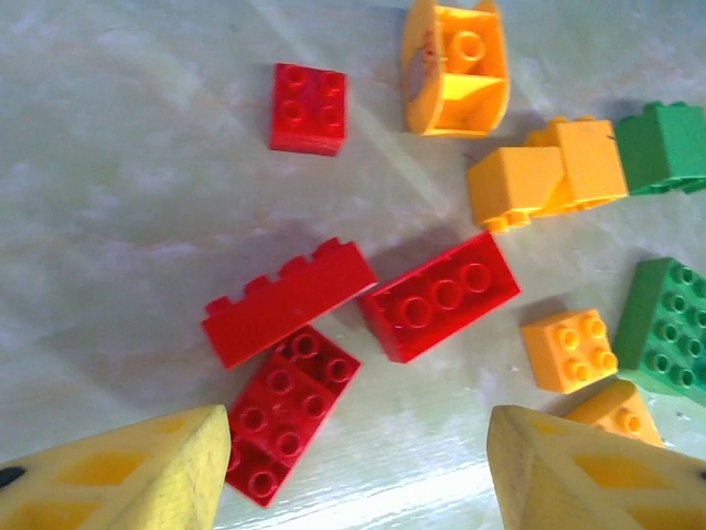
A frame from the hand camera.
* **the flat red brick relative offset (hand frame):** 3 centimetres left, 6 centimetres down, 5 centimetres forward.
